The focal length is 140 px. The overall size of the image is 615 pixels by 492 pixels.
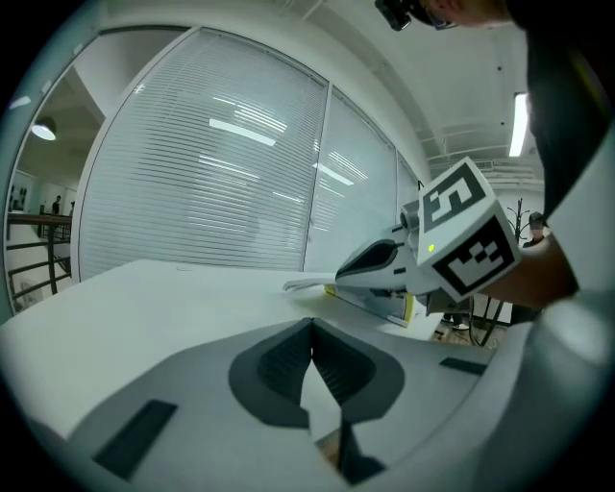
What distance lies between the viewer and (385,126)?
1340 mm

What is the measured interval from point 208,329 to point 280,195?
639 mm

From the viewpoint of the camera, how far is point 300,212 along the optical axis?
76.5 centimetres

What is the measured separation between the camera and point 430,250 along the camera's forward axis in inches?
3.19

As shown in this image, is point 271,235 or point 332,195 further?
point 332,195

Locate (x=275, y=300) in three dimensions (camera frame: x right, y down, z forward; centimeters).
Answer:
(-8.0, 13.6, 33.9)

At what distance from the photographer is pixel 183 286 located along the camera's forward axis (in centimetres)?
28.1

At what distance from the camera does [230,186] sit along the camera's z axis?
0.561 metres

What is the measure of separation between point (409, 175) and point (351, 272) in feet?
7.962

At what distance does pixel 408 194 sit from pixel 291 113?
71.79 inches

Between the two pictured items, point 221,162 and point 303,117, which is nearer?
point 221,162

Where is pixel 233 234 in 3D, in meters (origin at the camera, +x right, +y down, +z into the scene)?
(-0.320, -0.042, 0.580)

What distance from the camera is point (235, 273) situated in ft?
1.617

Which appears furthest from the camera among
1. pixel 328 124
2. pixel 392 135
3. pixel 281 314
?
pixel 392 135

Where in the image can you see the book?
(385, 306)

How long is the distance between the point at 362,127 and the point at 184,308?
1.658 metres

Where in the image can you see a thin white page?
(303, 282)

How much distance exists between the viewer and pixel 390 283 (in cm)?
13.2

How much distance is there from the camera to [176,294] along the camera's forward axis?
0.787 ft
